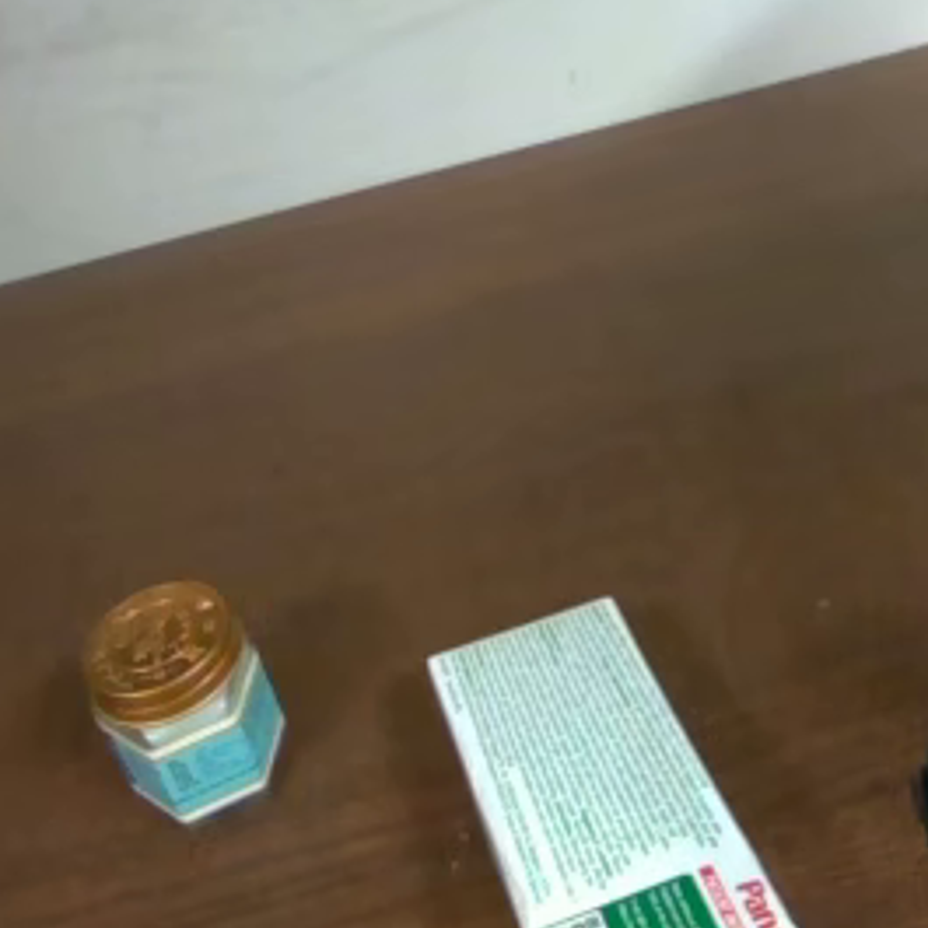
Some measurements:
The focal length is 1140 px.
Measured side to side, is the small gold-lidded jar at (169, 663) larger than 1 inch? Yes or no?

yes

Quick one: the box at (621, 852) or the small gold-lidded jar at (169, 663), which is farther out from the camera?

the small gold-lidded jar

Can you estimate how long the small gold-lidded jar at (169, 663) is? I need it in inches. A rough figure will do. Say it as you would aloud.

two inches

